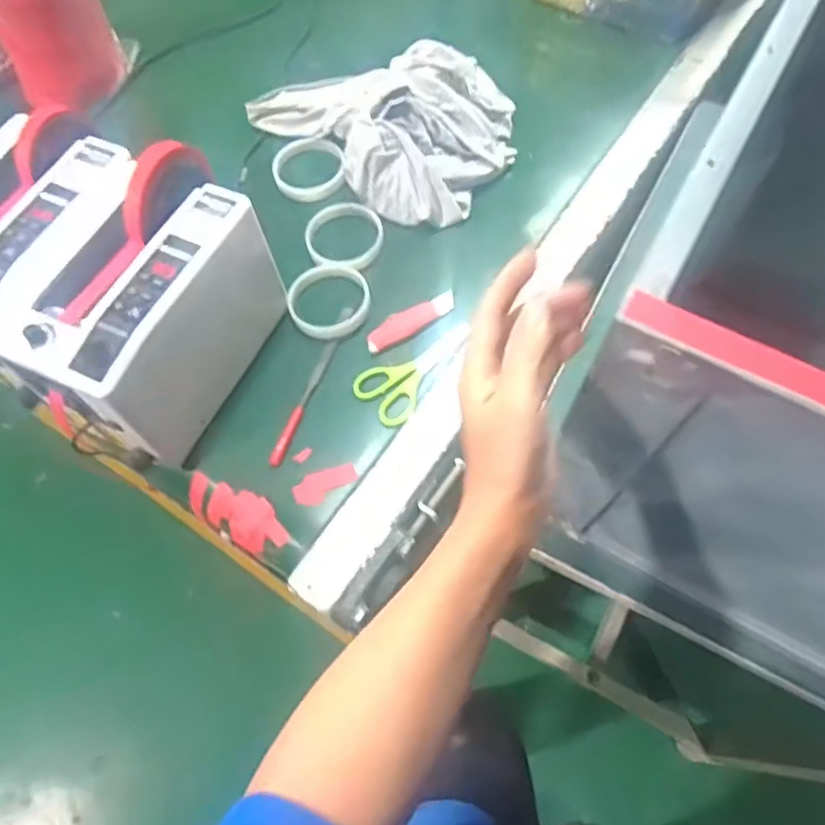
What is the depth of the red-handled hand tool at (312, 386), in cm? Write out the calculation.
Edges: (350, 307), (271, 467)
Real span parallel to the image plane ≈ 17.4 cm
Span in the image = √((350 - 271)² + (467 - 307)²) = 178 px
Focal length ≈ 640 px
Distance from the camera = focal length × real span / span in the image = 640 × 17.4 / 178 = 62.6 cm
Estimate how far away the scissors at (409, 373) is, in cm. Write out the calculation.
Edges: (352, 393), (466, 337)
Real span parallel to the image plane ≈ 12.3 cm
Span in the image = √((466 - 352)² + (393 - 337)²) = 127 px
Distance from the camera = focal length × real span / span in the image = 640 × 12.3 / 127 = 62.0 cm
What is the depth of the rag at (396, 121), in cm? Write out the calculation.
Edges: (245, 111), (515, 111)
Real span parallel to the image plane ≈ 31.2 cm
Span in the image = 515 - 245 = 270 px
Distance from the camera = focal length × real span / span in the image = 640 × 31.2 / 270 = 74.0 cm
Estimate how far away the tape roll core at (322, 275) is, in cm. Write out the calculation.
Edges: (286, 303), (370, 303)
Real span parallel to the image plane ≈ 8.6 cm
Span in the image = 370 - 286 = 84 px
Distance from the camera = focal length × real span / span in the image = 640 × 8.6 / 84 = 65.5 cm
